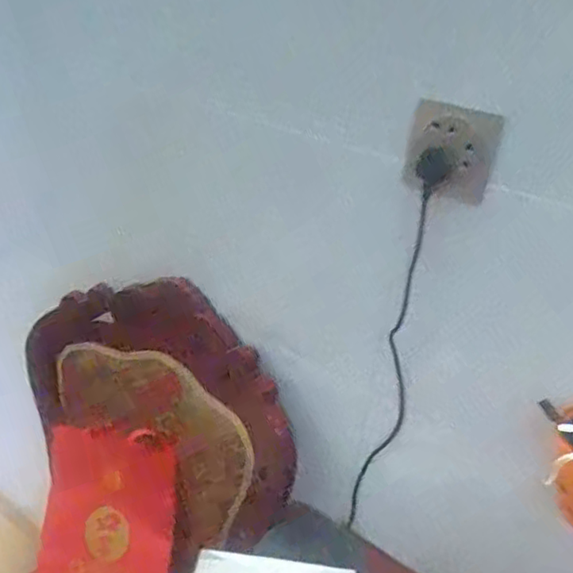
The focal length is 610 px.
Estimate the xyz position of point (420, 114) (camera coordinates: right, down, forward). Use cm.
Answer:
(14.0, -18.0, 63.7)

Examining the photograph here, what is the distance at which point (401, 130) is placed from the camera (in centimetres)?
64.2

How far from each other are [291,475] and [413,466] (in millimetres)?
180

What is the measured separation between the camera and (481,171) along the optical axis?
0.645 metres

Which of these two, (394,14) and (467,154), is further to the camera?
(467,154)

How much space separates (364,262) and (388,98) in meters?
0.220

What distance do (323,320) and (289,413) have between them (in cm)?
15.2

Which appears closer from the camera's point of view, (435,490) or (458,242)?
(458,242)

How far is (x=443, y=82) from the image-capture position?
624mm

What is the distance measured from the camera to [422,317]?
2.459 ft

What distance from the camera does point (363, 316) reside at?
0.801 meters

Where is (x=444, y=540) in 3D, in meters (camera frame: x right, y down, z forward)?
(0.222, 0.357, 0.853)

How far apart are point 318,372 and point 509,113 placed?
0.405 meters

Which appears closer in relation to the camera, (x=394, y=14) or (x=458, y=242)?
(x=394, y=14)

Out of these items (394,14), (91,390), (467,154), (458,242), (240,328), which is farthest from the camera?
(91,390)

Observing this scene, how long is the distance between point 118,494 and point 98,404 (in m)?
0.178

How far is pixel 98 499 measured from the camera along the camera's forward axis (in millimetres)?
965

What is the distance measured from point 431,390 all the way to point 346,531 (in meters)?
0.269

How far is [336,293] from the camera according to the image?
0.785m

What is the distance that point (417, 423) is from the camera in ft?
2.683

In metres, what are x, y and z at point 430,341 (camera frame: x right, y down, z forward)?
(0.182, 0.070, 0.766)

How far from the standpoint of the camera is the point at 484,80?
641 mm

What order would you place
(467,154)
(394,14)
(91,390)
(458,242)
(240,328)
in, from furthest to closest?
1. (91,390)
2. (240,328)
3. (458,242)
4. (467,154)
5. (394,14)
